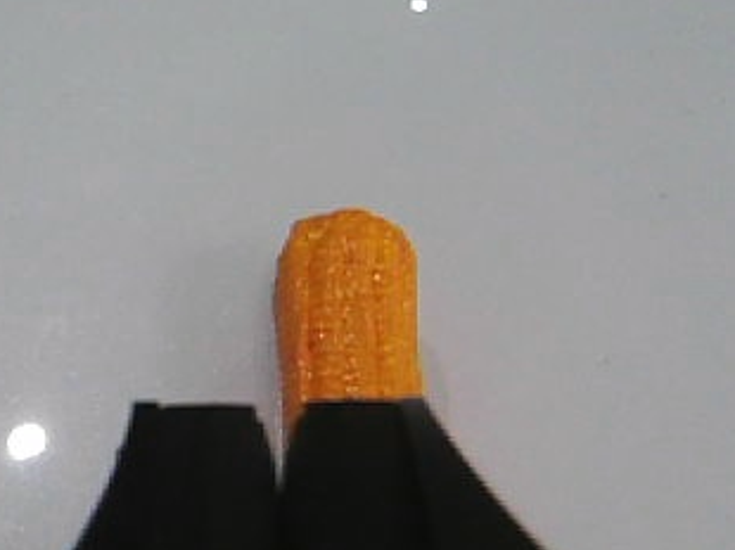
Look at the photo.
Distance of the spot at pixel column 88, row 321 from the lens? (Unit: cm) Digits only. 39.5
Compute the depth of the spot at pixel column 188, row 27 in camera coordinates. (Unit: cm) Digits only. 50.3
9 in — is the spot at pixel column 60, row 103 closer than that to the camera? no
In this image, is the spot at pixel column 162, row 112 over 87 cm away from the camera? no
